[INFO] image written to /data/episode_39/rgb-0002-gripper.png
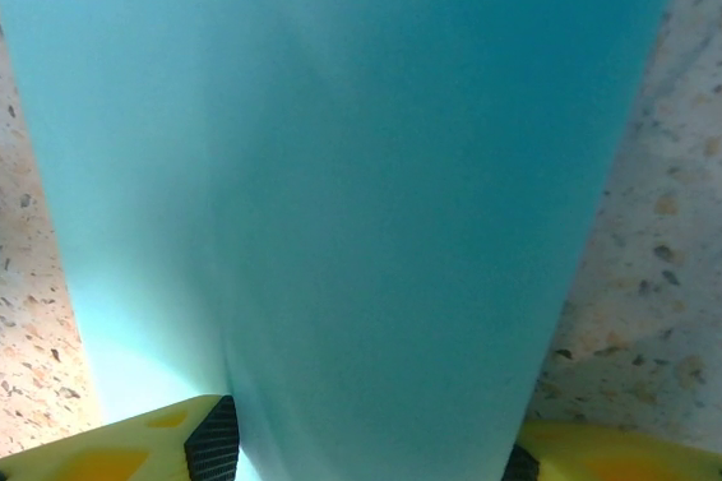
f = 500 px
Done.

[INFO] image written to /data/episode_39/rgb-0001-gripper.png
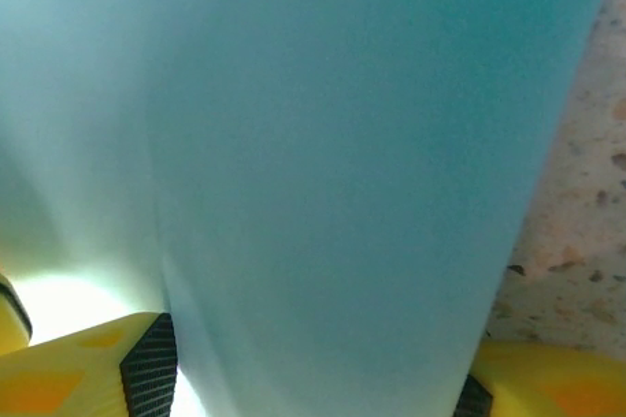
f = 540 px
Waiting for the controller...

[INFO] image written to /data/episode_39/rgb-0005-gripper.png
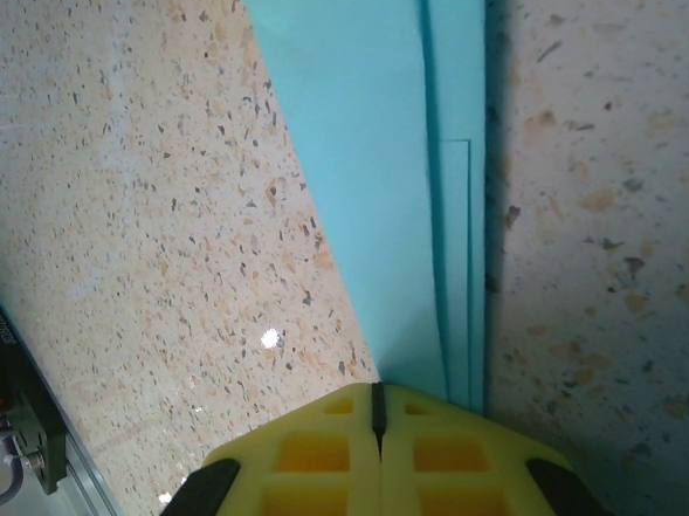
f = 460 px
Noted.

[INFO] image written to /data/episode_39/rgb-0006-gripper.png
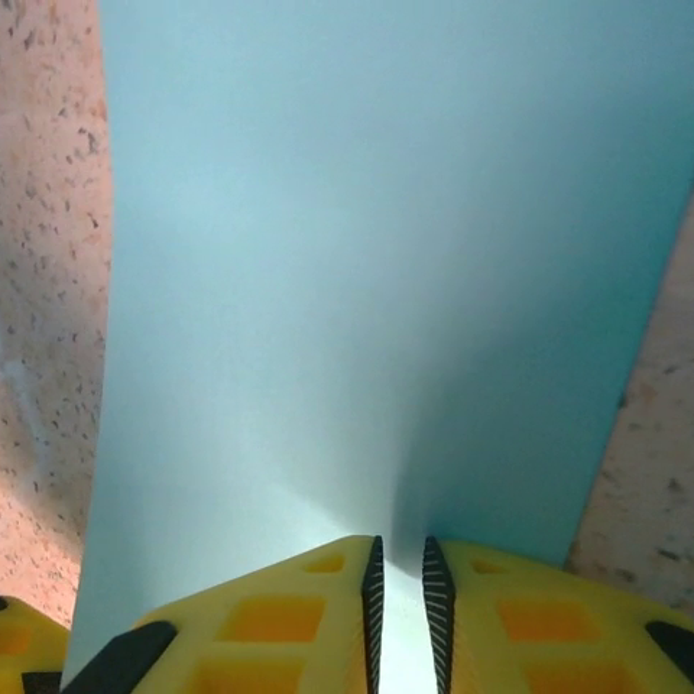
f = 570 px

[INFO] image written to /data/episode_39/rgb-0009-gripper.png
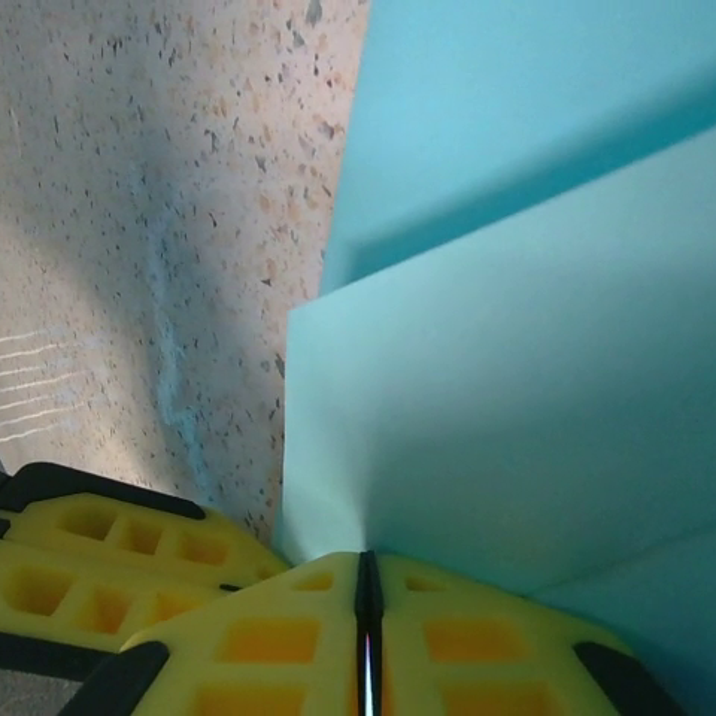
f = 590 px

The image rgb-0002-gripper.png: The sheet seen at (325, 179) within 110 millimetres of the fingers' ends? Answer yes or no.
yes
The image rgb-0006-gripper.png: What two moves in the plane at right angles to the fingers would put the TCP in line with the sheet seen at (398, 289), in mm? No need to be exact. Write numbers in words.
two millimetres to the left, forty-five millimetres up
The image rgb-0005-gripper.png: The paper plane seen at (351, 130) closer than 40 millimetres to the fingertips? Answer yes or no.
no
